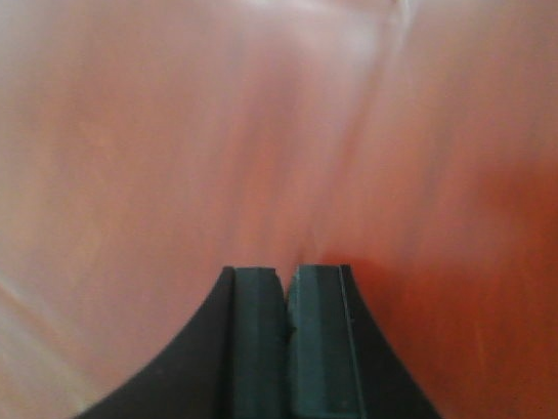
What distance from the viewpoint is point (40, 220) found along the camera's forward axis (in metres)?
0.175

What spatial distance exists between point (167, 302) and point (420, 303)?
0.253 feet

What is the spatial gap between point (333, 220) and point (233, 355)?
0.175ft

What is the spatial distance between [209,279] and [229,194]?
2.9cm

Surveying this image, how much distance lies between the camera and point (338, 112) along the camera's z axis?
0.430 ft

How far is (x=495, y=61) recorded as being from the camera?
0.390 ft

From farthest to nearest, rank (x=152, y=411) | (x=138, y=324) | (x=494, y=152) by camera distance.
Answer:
(x=138, y=324) → (x=494, y=152) → (x=152, y=411)

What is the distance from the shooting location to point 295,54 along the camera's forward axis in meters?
0.137

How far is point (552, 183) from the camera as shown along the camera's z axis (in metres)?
0.114

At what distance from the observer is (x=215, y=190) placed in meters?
0.150

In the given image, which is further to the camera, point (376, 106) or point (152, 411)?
point (376, 106)

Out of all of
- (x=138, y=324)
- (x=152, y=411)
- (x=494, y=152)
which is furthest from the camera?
(x=138, y=324)

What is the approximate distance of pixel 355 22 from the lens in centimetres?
13.2

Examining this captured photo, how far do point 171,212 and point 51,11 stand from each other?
8.1cm

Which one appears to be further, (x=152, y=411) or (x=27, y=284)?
(x=27, y=284)

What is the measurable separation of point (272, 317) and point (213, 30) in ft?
0.303

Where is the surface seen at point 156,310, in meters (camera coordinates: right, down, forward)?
(-0.037, 0.031, 0.158)

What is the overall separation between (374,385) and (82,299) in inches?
4.76

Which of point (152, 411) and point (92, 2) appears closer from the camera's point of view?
point (152, 411)

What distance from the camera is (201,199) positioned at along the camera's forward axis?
0.152 m

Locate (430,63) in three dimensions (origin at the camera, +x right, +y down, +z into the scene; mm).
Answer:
(38, -36, 124)

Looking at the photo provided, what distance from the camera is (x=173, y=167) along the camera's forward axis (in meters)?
0.156

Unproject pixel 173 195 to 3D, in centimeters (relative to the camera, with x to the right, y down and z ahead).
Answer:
(-3.2, -0.4, 15.6)
